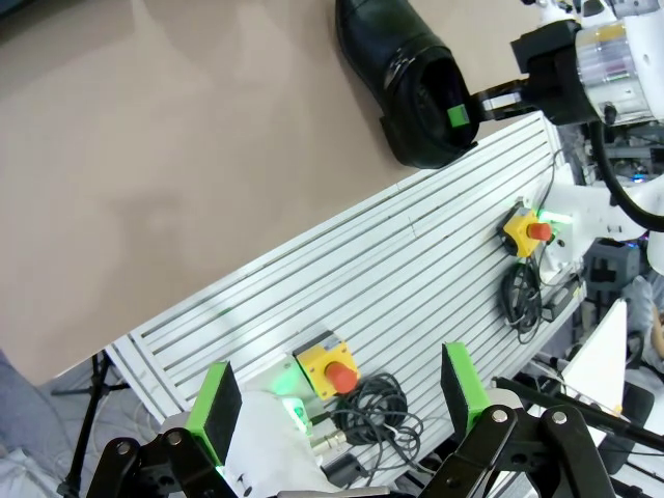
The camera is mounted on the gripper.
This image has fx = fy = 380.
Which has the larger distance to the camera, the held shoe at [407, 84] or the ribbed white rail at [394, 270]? the ribbed white rail
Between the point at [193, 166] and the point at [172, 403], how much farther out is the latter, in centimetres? about 15.4 cm
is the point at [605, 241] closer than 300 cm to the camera yes
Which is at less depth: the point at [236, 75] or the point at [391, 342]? the point at [236, 75]
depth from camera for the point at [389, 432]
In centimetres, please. about 66.9 cm
